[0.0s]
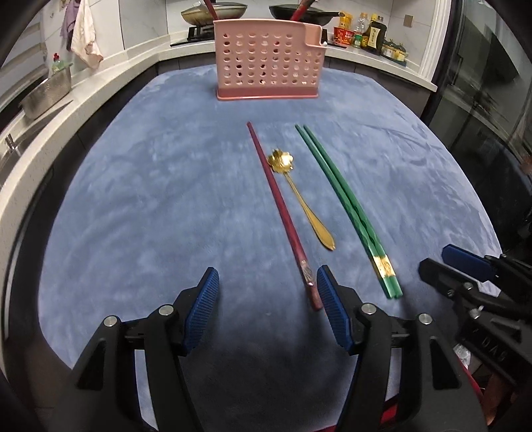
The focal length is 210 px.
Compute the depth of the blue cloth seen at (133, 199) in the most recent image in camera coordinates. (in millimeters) Approx. 184 millimeters.
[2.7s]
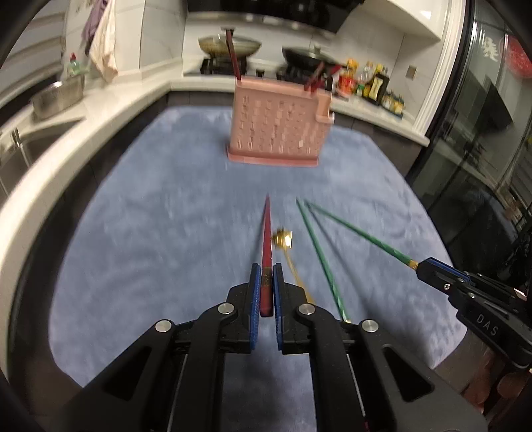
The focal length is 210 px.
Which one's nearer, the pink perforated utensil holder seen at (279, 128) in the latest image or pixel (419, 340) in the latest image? Pixel (419, 340) in the latest image.
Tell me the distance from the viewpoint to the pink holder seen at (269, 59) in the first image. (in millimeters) Approx. 252 millimeters.
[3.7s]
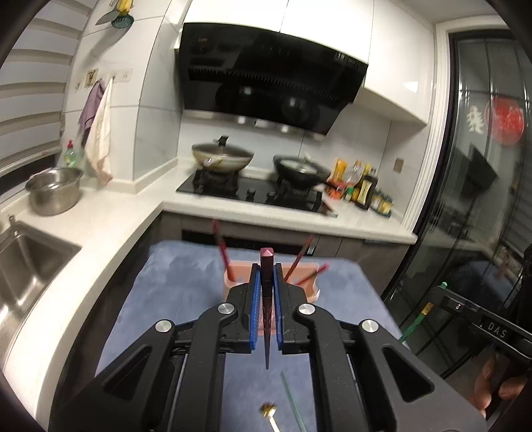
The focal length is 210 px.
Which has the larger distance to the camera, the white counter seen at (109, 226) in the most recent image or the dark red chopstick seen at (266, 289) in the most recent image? The white counter.
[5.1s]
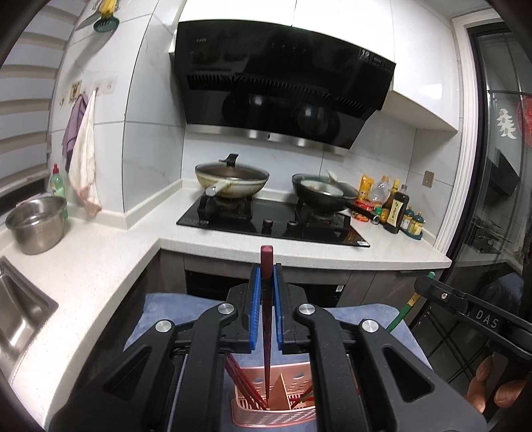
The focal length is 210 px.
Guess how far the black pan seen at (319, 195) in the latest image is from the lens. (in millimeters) Approx. 798 millimeters.
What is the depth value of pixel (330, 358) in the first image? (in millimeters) Approx. 116 millimeters.
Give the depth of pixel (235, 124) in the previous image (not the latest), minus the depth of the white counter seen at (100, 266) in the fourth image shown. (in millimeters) 786 millimeters.
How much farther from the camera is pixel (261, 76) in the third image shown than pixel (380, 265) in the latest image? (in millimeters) 132 millimeters.
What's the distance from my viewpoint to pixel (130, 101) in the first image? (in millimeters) Approx. 330 millimeters.
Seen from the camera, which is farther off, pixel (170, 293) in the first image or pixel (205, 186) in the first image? Pixel (205, 186) in the first image.
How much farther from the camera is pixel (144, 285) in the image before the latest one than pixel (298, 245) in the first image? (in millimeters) 251 millimeters.
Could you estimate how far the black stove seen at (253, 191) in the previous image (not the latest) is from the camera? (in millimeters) Approx. 921 millimeters.
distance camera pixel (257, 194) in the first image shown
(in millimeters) Approx. 193 millimeters.
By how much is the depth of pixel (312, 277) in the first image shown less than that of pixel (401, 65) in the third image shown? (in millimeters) 569 millimeters.
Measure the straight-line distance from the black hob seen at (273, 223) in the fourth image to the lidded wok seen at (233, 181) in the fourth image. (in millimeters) Approx. 213 millimeters.
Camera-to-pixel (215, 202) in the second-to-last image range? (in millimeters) Approx. 808 millimeters.
